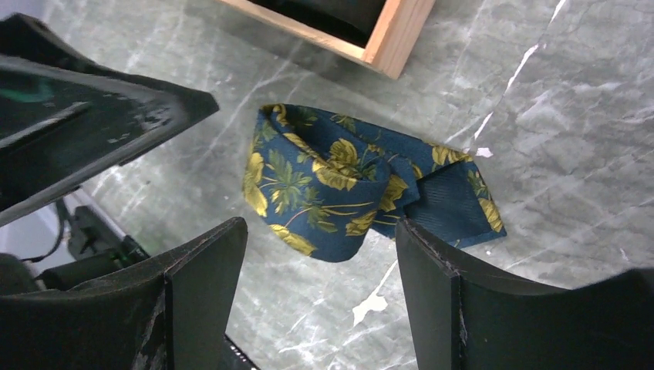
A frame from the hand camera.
fingers to the wooden tray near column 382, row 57 forward along the gripper's pointing direction: 3.3 inches
the wooden tray side relative to gripper (left/right): Right
